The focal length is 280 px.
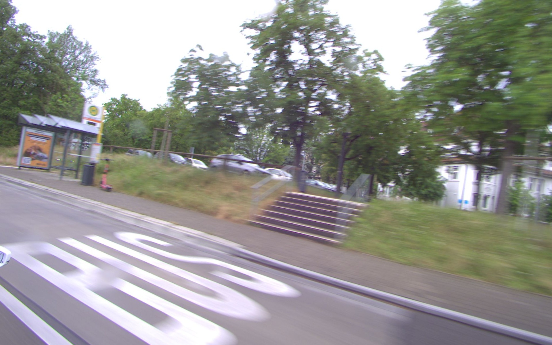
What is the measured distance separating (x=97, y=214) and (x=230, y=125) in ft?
17.6

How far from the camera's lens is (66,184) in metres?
11.5

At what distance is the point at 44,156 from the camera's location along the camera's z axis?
15.8 m

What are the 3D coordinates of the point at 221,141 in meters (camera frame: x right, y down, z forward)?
(-2.05, -1.38, 10.41)

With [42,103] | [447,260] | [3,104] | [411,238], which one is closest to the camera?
[447,260]

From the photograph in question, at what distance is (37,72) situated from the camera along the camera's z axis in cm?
2342

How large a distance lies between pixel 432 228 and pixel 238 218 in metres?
5.29

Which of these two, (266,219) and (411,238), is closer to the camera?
(411,238)

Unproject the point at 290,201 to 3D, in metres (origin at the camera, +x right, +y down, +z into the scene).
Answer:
(0.43, 0.69, 9.38)

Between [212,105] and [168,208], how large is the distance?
3.82 meters

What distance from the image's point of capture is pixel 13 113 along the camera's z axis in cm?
2301

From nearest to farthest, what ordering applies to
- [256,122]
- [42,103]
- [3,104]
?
[256,122] → [3,104] → [42,103]

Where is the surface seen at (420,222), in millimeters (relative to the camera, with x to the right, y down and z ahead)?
(3854, 1103, 7658)

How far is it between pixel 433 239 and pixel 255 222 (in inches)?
179

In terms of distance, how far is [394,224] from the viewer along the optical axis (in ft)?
24.9

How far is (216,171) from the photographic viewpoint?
1219cm

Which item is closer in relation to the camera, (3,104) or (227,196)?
(227,196)

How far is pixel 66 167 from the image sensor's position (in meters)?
14.9

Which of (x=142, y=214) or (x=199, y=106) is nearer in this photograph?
(x=142, y=214)

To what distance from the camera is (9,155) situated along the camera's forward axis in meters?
19.1

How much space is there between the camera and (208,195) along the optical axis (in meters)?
10.0

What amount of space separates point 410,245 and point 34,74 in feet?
99.9

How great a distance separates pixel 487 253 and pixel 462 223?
1.25 metres
